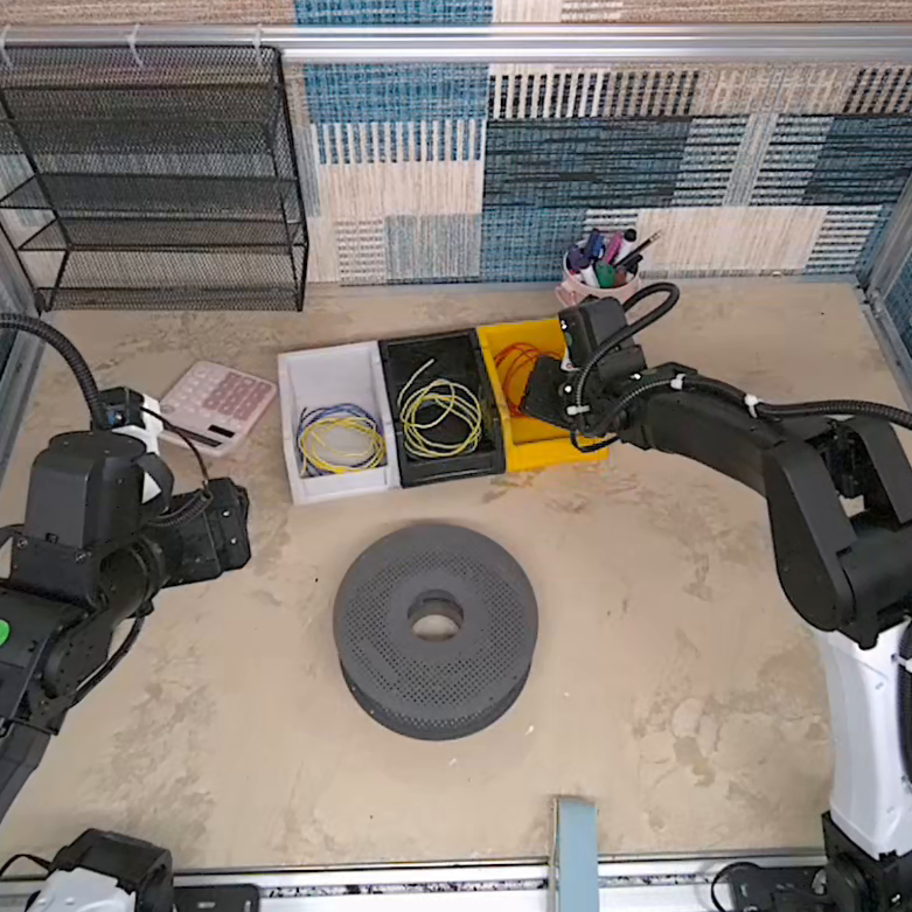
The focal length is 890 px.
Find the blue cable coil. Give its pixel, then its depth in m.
(350, 439), 1.016 m
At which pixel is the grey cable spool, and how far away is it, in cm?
(425, 690), 80.9 cm
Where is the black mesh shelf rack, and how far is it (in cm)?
(157, 178), 112.5 cm
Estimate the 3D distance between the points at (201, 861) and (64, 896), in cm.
19.2
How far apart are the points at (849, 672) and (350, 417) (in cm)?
62.0
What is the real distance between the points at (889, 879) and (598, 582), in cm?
37.3
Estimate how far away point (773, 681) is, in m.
0.883
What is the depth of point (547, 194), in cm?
117.5
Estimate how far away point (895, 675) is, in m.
0.601
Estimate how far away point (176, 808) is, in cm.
81.0
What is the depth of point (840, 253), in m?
1.257
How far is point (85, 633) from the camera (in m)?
0.483
